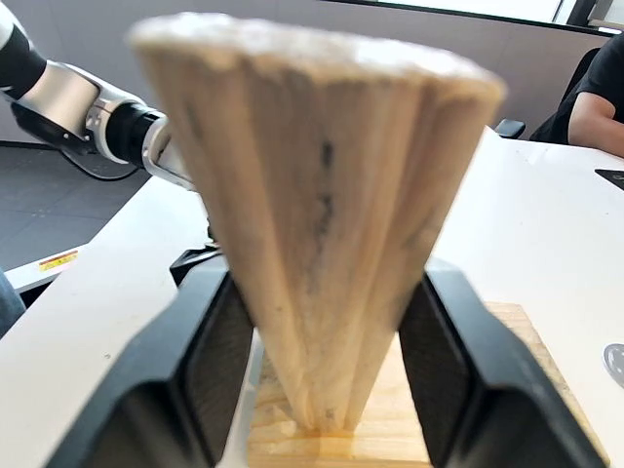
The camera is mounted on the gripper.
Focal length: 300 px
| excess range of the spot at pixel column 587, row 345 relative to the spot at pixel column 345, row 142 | 20.2 centimetres |
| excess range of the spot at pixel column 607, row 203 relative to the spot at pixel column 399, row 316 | 36.5 centimetres |
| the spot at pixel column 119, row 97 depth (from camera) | 27.9 centimetres |
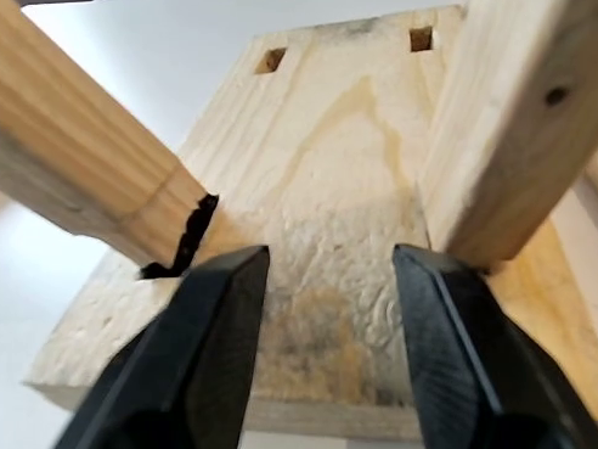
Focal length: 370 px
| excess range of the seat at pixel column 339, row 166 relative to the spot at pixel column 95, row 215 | 3.5 centimetres |
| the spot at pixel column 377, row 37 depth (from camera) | 21.3 centimetres |
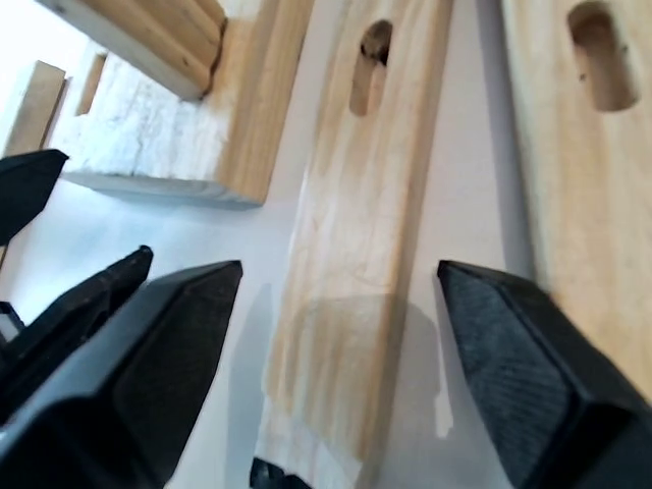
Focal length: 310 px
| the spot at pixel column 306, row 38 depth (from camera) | 15.2 centimetres |
